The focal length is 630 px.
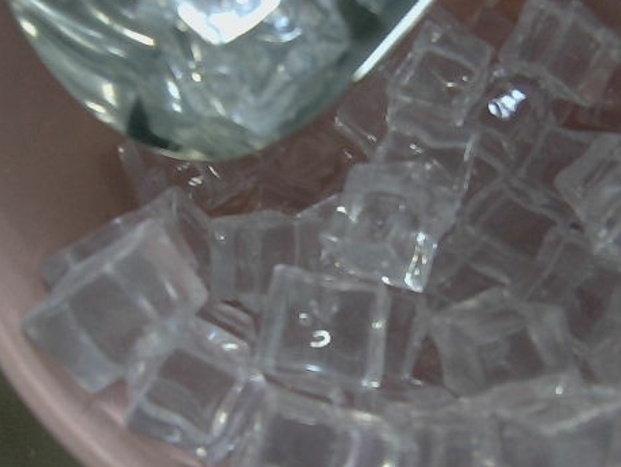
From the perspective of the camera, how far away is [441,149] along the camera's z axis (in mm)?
185

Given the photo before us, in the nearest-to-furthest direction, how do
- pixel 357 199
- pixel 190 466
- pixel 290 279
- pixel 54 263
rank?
pixel 190 466, pixel 54 263, pixel 290 279, pixel 357 199

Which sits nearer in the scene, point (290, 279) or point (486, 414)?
point (486, 414)

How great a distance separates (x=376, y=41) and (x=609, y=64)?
10.1 centimetres

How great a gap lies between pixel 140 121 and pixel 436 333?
85 mm

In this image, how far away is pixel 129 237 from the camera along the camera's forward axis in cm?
12.8

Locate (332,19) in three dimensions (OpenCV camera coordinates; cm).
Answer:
(0.4, -4.0, 11.6)

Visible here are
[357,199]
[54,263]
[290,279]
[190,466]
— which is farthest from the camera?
[357,199]

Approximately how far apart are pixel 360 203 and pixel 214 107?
0.06 metres

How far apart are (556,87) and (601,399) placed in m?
0.12

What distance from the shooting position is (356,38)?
0.384 ft

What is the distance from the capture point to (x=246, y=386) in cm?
10.7

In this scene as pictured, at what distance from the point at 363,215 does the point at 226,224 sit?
3.7 centimetres

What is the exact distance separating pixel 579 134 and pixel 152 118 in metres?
0.12

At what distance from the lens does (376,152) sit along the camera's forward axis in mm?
190

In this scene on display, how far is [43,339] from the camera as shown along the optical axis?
111 millimetres

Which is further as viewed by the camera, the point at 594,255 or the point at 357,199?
the point at 357,199

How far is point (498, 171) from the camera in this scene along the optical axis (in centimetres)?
18.1

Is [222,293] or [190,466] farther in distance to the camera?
[222,293]

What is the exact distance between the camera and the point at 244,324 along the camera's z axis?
0.546ft

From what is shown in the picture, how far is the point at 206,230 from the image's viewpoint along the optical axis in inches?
6.70

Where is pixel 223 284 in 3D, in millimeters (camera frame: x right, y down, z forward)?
(-23, 14, 168)

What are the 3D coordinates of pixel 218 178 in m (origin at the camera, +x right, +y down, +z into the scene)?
(-0.028, -0.017, 0.194)
